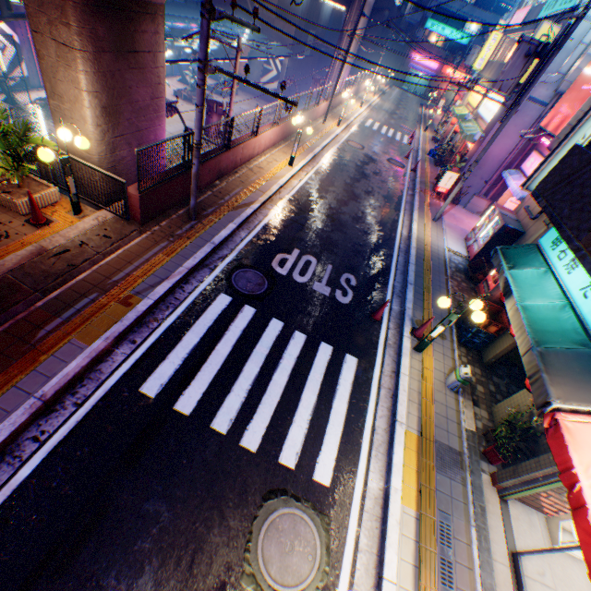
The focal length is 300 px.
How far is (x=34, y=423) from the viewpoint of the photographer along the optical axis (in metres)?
4.88

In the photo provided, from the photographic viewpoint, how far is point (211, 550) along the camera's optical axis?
4.47 meters

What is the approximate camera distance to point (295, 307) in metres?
8.49

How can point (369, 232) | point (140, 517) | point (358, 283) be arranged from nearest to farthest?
point (140, 517) → point (358, 283) → point (369, 232)

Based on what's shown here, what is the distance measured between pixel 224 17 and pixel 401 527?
1036 centimetres

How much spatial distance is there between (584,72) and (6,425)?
2208cm

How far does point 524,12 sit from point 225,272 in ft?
91.1

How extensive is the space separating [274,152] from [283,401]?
13.2 metres

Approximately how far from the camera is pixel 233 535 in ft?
15.3

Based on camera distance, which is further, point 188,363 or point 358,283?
point 358,283

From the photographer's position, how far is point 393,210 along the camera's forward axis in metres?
15.4

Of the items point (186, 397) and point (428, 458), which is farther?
point (428, 458)

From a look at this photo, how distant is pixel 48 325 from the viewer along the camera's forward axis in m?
5.84

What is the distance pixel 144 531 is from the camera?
4.40 meters

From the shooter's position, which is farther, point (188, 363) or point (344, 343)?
point (344, 343)

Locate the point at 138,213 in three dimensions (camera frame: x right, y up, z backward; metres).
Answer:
(-4.38, 2.28, -8.23)

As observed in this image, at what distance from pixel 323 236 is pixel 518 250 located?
6178 millimetres

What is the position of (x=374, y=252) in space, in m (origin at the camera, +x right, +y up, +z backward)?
(3.17, 1.73, -11.88)

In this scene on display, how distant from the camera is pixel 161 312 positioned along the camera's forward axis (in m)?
7.04

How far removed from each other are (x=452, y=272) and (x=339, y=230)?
4983 mm

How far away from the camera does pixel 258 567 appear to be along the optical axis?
4.50m

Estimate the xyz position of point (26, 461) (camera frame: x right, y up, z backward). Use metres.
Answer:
(-4.14, -2.55, -4.54)

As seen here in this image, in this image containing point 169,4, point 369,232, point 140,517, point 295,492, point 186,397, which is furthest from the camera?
point 169,4
